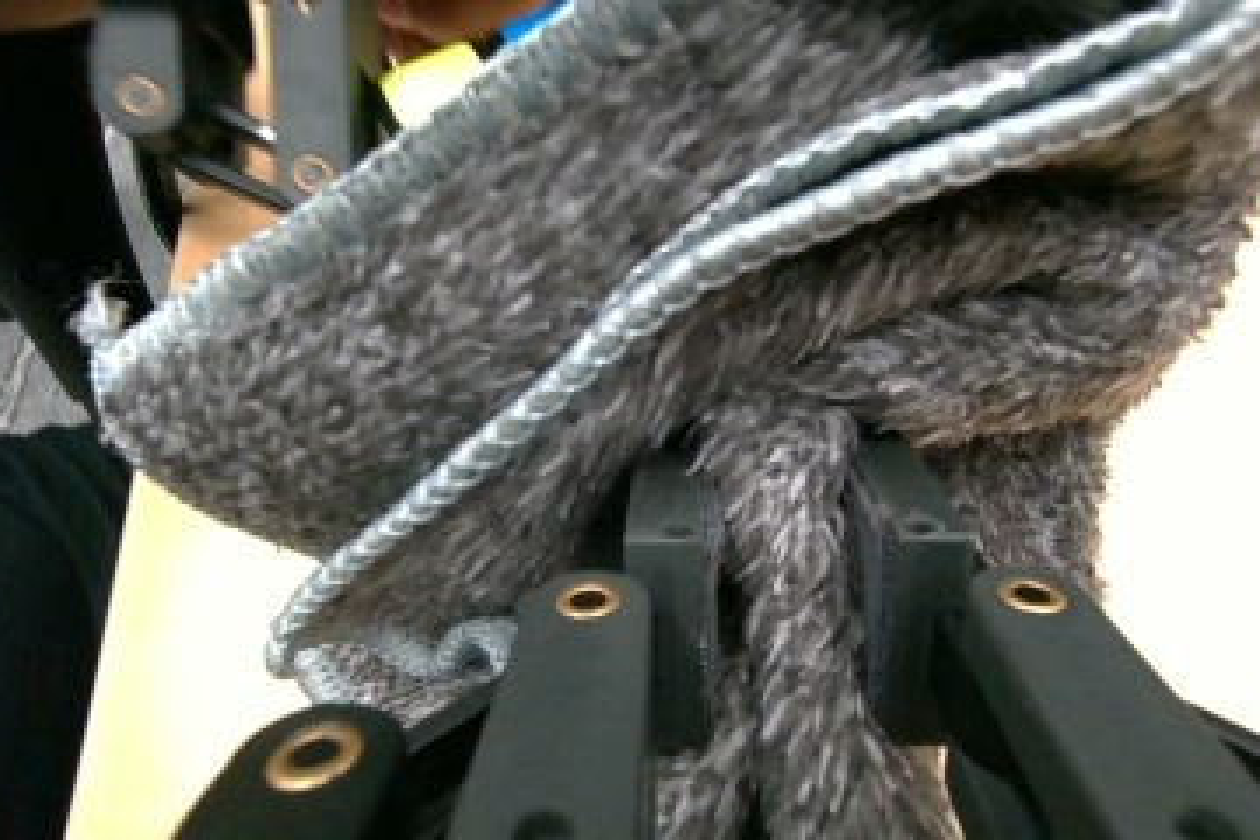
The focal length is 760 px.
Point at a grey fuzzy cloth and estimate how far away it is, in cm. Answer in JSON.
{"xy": [768, 225], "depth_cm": 7.0}
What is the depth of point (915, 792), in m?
0.077
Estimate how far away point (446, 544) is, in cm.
8.6
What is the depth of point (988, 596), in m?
0.069
